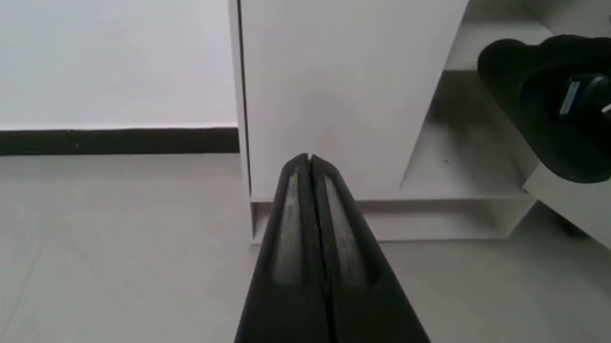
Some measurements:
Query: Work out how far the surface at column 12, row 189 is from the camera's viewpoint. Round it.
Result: About 67 cm
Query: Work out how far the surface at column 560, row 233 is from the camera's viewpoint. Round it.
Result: About 74 cm
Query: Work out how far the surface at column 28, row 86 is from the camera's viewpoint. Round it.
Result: About 64 cm
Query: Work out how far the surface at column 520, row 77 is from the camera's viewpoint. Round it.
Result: About 37 cm
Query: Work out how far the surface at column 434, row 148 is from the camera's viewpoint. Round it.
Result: About 66 cm
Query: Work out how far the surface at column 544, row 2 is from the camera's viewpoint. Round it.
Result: About 58 cm
